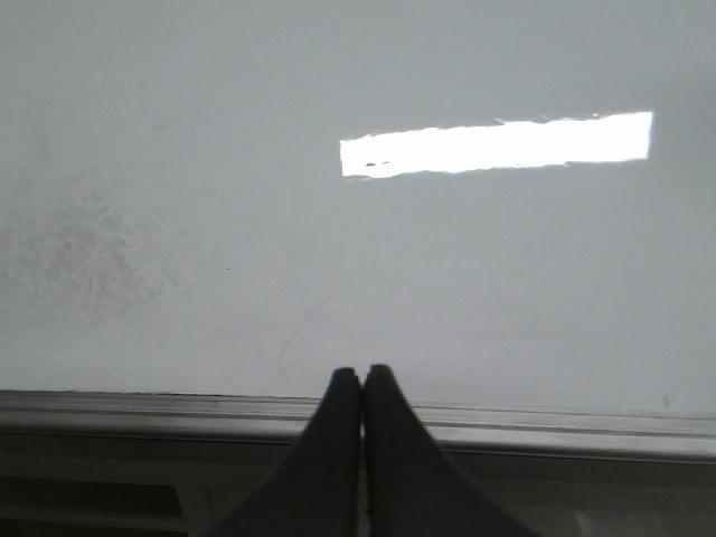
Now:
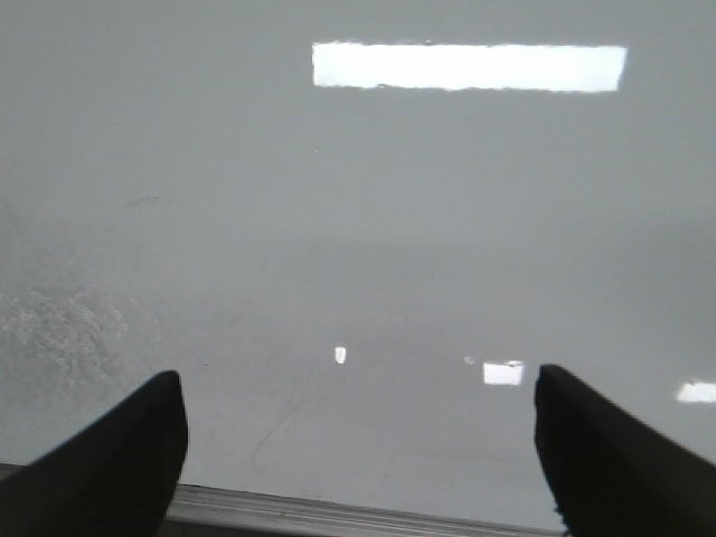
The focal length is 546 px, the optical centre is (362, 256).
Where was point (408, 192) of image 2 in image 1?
[427, 85]
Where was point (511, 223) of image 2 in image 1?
[535, 99]
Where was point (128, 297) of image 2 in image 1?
[150, 212]
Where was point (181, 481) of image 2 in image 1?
[202, 392]
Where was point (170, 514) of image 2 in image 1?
[189, 424]
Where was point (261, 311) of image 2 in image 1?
[283, 211]
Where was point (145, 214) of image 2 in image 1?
[169, 134]
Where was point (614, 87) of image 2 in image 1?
out of view
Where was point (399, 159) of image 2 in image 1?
[415, 56]
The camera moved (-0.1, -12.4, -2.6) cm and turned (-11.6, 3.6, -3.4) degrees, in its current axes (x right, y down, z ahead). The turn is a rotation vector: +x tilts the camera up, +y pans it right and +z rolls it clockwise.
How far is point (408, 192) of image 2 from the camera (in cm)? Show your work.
In image 1: (427, 85)
Lens distortion: small
With the camera's turn undone = (427, 85) rotated by (11.6, -3.6, 3.4) degrees = (411, -41)
Shift in y = -41 - 192 = -233 px
Pixels from centre = -41 - 256 = -297 px
Depth = (focal length · move down - pixels from centre · move ahead) / shift = (546 · (-12.4) - (-297) · (-2.6)) / (-233) = (-6770.4 - 772.2) / (-233) = -7542.6 / (-233) = 32.4 cm
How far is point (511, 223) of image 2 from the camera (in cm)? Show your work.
In image 1: (535, 99)
Lens distortion: small
With the camera's turn undone = (535, 99) rotated by (11.6, -3.6, 3.4) degrees = (523, -15)
Shift in y = -15 - 223 = -238 px
Pixels from centre = -15 - 256 = -271 px
Depth = (focal length · move down - pixels from centre · move ahead) / shift = (546 · (-12.4) - (-271) · (-2.6)) / (-238) = (-6770.4 - 704.6) / (-238) = -7475 / (-238) = 31.4 cm
